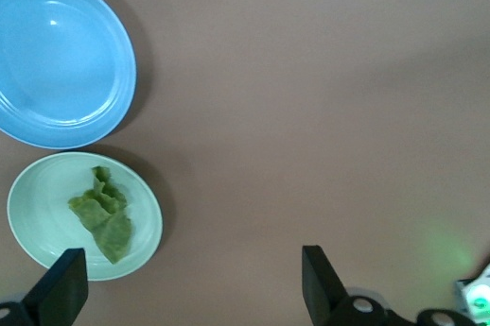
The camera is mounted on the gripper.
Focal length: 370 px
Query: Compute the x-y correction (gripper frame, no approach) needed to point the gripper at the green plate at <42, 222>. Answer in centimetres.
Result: left: 22.4 cm, then down: 11.6 cm
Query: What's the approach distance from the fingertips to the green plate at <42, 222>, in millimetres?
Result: approximately 313 mm
